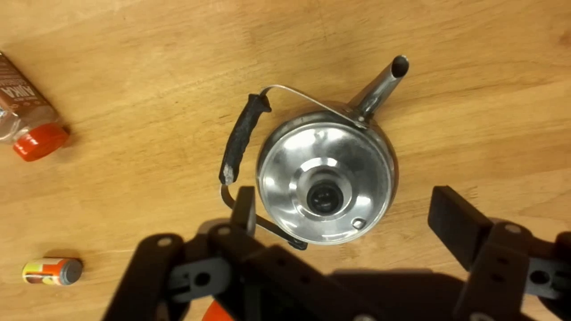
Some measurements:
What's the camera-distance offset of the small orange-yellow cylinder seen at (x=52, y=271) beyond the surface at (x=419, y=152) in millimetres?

Estimated 63 mm.

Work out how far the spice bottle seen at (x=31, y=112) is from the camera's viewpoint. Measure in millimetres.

I'd estimate 305 mm.

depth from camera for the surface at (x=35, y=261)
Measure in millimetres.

The camera is 372 mm from the surface at (x=35, y=261).

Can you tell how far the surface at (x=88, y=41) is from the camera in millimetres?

Somewhere near 307 mm.

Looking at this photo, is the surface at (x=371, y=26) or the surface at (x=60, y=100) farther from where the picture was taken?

My answer is the surface at (x=60, y=100).

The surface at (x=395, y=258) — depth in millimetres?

Somewhere near 334 mm.

